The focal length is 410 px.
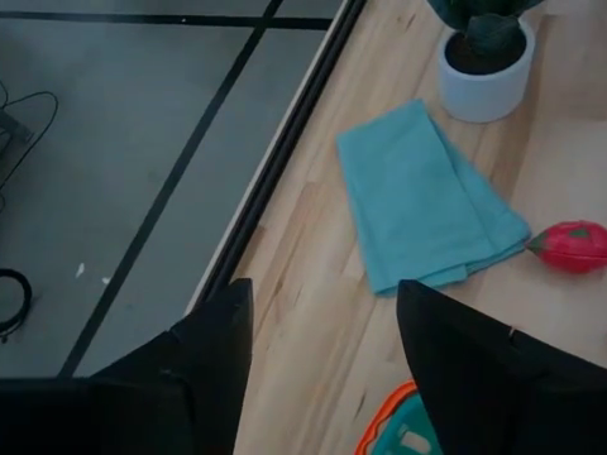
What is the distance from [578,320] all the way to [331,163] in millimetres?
315

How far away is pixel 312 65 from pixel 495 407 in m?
0.61

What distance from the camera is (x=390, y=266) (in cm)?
44.3

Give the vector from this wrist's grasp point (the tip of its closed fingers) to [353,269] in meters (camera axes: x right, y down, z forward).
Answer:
(0.050, 0.028, 0.356)

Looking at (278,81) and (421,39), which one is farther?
(278,81)

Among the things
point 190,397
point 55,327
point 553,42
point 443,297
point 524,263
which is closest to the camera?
point 190,397

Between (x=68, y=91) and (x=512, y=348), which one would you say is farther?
(x=68, y=91)

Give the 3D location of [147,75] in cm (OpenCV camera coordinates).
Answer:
(-84.9, -82.7, 218.7)

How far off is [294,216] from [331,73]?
0.769ft

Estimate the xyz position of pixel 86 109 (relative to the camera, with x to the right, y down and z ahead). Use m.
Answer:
(-1.211, -0.659, 2.229)

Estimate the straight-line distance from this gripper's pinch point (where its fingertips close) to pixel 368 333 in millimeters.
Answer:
339

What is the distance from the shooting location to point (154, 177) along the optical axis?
1838 millimetres

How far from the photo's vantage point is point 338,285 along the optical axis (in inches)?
18.27

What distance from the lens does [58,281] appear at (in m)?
1.75

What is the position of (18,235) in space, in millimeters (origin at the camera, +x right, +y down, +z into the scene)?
(-1413, 40, 1957)

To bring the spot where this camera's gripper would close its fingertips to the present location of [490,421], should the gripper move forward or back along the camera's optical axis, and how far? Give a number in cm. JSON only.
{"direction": "back", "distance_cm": 4.2}

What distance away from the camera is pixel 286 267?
0.49 m

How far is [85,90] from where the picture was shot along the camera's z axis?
231.2cm

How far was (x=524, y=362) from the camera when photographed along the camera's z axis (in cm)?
6.5

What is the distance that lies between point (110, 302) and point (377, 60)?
1460 mm

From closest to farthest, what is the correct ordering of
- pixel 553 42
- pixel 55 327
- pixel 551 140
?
pixel 551 140
pixel 553 42
pixel 55 327

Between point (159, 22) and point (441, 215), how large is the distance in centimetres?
247.8

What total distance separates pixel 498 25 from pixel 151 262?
1517 millimetres

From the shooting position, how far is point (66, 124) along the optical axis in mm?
2232

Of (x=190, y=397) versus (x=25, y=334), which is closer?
(x=190, y=397)

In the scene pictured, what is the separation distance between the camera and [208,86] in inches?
78.38

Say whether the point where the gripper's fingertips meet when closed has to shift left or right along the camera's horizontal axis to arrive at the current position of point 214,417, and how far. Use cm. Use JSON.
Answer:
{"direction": "left", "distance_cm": 2.2}
